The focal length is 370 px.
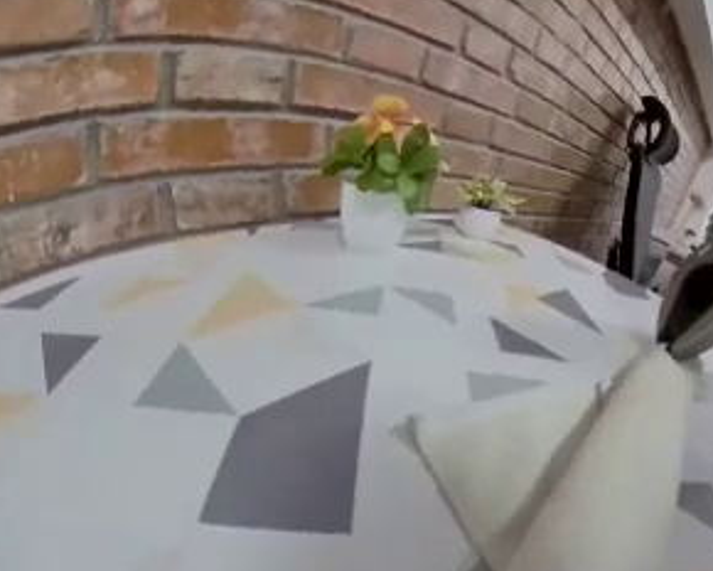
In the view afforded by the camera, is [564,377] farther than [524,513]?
Yes

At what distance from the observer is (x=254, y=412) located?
0.186 meters

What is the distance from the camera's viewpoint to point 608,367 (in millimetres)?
243

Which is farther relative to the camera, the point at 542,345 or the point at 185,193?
the point at 185,193

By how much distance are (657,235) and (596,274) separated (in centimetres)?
119.6

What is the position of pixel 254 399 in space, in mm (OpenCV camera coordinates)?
(-55, 56, 194)

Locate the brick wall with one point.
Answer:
[74,38]

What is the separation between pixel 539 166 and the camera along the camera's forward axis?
0.762 m

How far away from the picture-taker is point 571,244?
41.14 inches

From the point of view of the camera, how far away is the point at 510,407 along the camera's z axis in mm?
193

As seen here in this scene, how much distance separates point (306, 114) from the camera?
17.34 inches

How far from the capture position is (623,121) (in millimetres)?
922

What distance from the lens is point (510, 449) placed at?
0.161 metres

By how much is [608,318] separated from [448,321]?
0.653 feet

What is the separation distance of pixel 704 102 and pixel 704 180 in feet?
3.310

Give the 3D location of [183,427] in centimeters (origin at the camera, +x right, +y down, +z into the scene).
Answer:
(-8.7, 6.1, 17.5)

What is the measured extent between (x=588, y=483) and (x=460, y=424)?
0.075 metres

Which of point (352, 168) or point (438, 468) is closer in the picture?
point (438, 468)
